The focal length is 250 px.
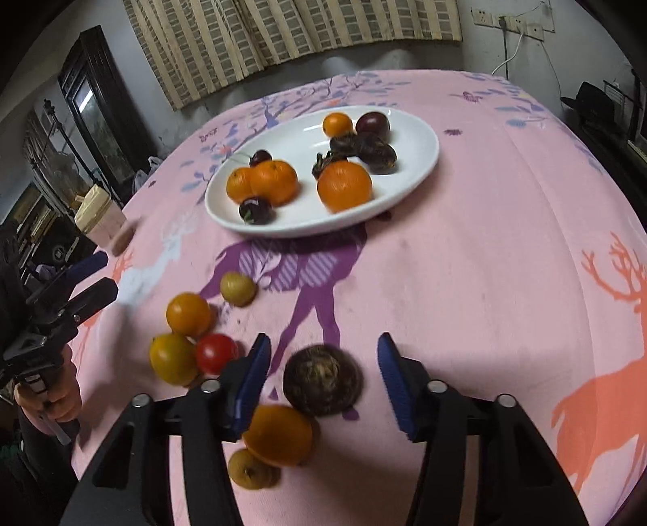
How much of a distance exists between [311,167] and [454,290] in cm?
20.5

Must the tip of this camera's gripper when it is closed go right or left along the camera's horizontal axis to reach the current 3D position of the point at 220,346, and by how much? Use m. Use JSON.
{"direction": "left", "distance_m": 0.068}

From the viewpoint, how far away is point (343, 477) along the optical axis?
98 mm

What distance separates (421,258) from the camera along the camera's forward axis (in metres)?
0.162

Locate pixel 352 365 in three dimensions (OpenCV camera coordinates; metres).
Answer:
(0.015, 0.048, 0.127)

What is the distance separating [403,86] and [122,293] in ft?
2.033

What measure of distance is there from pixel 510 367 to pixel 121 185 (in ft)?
7.129

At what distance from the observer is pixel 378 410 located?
116 mm

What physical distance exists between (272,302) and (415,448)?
13.6cm

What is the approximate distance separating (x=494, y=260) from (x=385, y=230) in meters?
0.085

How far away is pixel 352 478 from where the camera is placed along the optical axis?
0.096 m

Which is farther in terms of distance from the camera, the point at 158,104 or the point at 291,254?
the point at 158,104

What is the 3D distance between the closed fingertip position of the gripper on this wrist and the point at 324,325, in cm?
2.8

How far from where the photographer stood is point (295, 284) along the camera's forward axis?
18.3 cm

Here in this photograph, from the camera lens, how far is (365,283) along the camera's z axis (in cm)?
16.5

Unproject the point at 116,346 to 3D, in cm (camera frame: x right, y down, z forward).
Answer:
(-23.9, 8.1, 20.2)

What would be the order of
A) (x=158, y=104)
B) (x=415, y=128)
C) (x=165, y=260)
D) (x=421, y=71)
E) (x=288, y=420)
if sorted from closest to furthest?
(x=288, y=420), (x=415, y=128), (x=165, y=260), (x=421, y=71), (x=158, y=104)

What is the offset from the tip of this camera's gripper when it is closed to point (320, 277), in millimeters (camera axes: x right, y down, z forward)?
(-4, -35, 49)

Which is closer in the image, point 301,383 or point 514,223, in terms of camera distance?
point 301,383

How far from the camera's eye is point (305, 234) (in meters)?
0.178

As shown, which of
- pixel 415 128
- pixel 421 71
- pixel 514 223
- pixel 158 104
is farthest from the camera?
pixel 158 104

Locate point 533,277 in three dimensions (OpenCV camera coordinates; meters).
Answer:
(0.140, 0.001, 0.124)

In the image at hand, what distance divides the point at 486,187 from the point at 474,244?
0.239 feet

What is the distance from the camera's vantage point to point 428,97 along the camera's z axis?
13.23 inches

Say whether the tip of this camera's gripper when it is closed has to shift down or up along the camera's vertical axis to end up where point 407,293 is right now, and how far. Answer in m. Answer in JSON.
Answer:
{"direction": "up", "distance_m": 0.025}

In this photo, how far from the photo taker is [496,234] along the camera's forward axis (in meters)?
0.152
